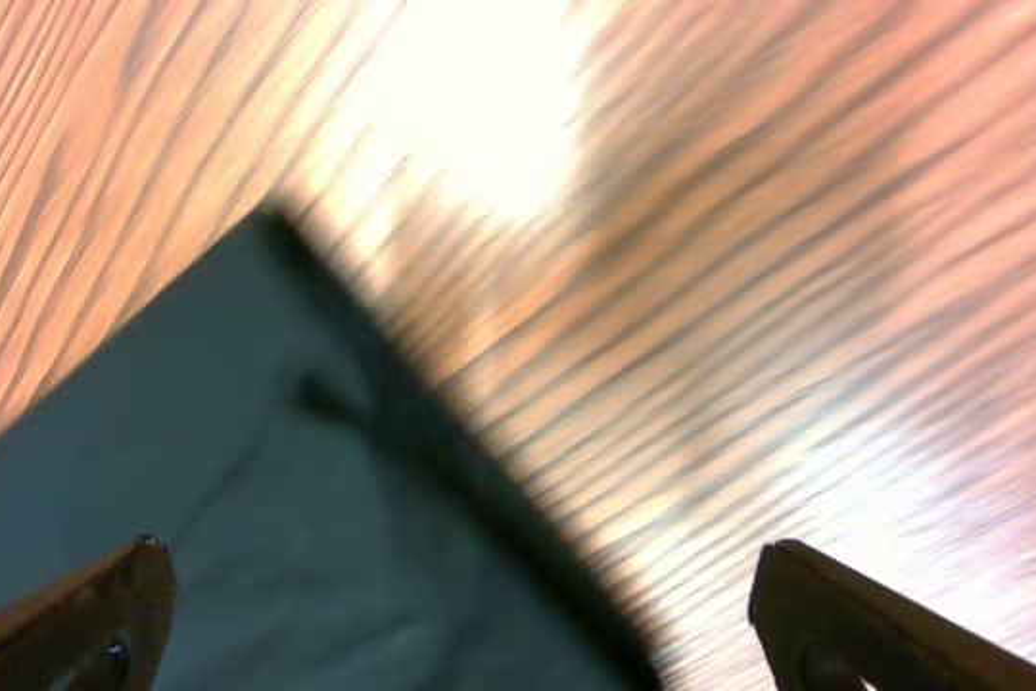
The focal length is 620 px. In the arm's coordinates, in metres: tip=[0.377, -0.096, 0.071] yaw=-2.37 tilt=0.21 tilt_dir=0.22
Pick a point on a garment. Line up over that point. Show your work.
Garment: at (244, 434)
Spot straight below the gripper: (514, 384)
Gap right in the image ≈ -0.082 m
Gap up in the image ≈ -0.024 m
Image right, in the arm's axes = (cos(yaw), sin(yaw)) = (cos(-2.37), sin(-2.37)) = (-0.717, -0.697)
Image up, in the arm's axes = (-sin(yaw), cos(yaw)) = (0.697, -0.717)
Move = gap right · image right + gap up · image up = -0.082 · (-0.717, -0.697) + (-0.024) · (0.697, -0.717) = (0.042, 0.074) m
Target = tip + move = (0.377, -0.096) + (0.042, 0.074) = (0.419, -0.022) m
Distance to move = √(0.042² + 0.074²) = 0.085 m
Lined up before moving (within 0.02 m)? 0.085 ≥ 0.02, so no
